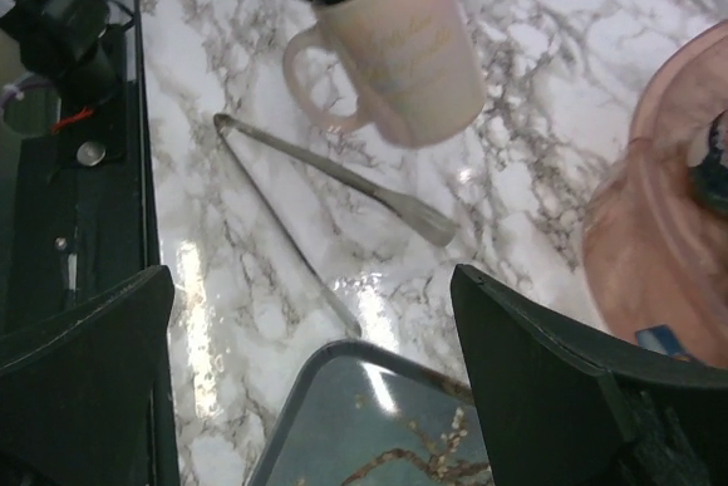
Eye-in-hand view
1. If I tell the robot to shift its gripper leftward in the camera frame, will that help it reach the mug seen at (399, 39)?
no
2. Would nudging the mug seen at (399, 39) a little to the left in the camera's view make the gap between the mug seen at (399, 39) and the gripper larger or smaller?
smaller
